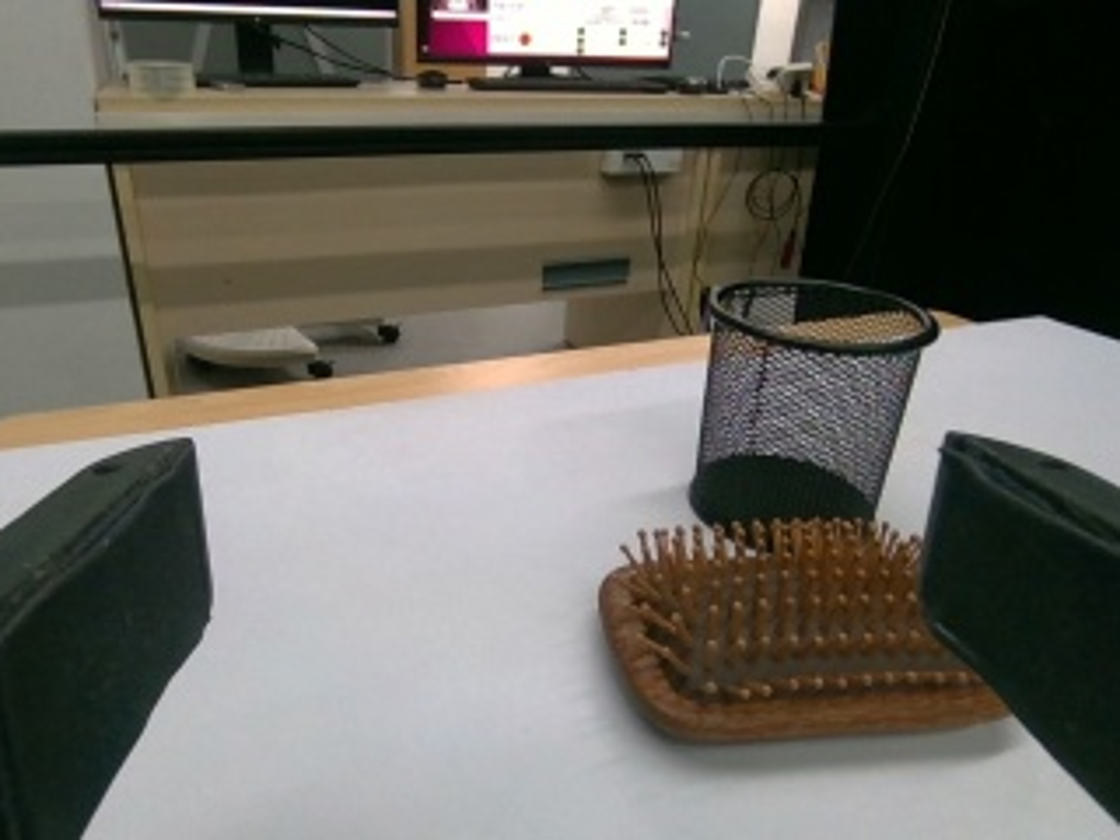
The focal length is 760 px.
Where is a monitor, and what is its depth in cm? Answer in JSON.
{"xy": [537, 36], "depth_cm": 170.6}
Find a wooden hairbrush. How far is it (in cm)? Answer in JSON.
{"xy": [775, 645], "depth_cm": 24.3}
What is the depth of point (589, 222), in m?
1.60
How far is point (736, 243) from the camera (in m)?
1.74
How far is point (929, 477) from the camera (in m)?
0.39
